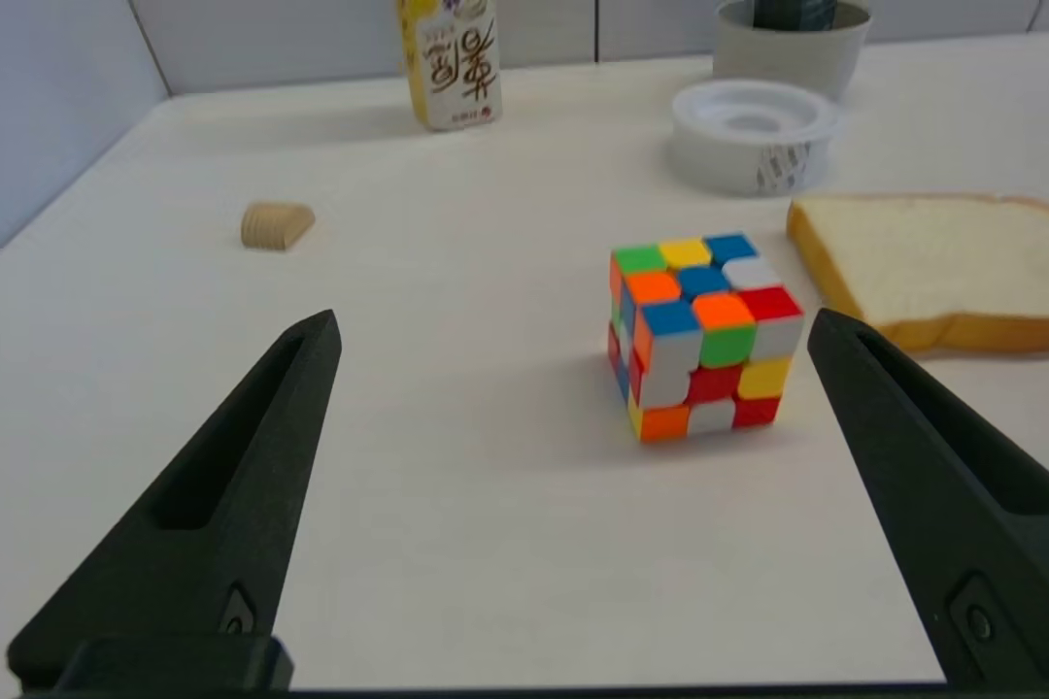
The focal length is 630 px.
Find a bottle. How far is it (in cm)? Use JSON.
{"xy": [451, 45], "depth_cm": 44.6}
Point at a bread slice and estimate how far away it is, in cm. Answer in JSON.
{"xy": [981, 273], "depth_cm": 28.0}
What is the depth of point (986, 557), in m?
0.074
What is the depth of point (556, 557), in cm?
21.2
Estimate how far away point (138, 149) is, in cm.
50.8
